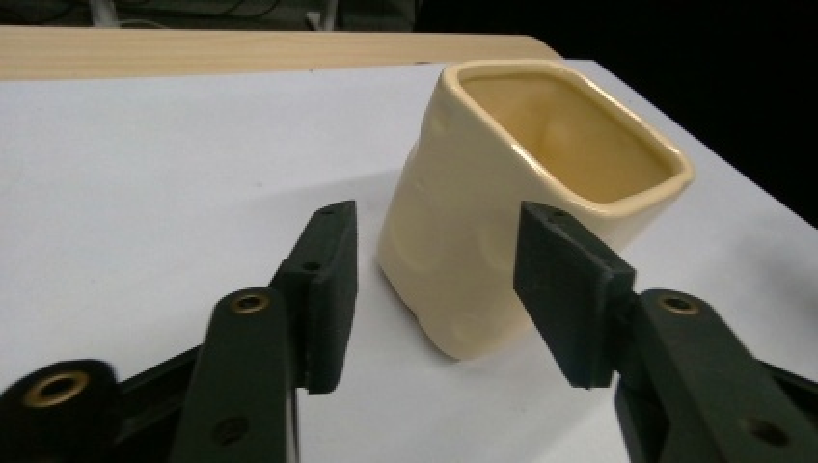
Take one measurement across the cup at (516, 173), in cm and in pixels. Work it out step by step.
Physical span ≈ 12.6 cm
Edges: (395, 289), (603, 92)
Span in the image = √((603 − 395)² + (289 − 92)²) = 286 px
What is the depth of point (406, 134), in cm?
30.4
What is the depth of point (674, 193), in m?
0.142
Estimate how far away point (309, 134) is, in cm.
27.1
